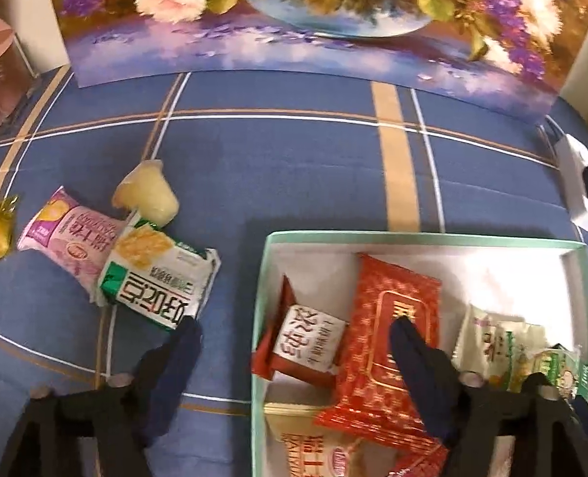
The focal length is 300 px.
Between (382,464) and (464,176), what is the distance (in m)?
0.24

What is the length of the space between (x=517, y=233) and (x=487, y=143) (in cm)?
10.0

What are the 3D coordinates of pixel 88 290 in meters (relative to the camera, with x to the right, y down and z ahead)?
(-0.135, 0.034, 0.160)

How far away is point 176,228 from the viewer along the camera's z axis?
20.5 centimetres

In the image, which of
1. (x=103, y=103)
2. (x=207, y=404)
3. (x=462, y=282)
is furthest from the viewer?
(x=103, y=103)

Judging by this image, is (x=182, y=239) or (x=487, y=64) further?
(x=487, y=64)

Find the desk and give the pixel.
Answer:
[295,171]

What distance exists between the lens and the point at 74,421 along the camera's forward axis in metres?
0.05

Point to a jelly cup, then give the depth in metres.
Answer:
[147, 195], 0.180 metres

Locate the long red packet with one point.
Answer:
(382, 337)

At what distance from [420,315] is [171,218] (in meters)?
0.18

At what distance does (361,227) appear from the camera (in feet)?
0.69

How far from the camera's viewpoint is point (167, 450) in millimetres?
147

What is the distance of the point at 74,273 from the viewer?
15.9 centimetres

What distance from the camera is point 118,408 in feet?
0.19

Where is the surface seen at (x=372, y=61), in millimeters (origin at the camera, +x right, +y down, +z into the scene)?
(78, -176, 252)

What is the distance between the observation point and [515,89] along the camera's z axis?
238mm

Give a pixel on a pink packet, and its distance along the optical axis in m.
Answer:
[71, 238], 0.162 m

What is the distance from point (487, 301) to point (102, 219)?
28.8cm

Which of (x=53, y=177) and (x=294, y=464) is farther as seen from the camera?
(x=53, y=177)

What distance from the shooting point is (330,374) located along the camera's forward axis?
0.483 ft

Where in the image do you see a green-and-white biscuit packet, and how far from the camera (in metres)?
(159,282), 0.162 metres
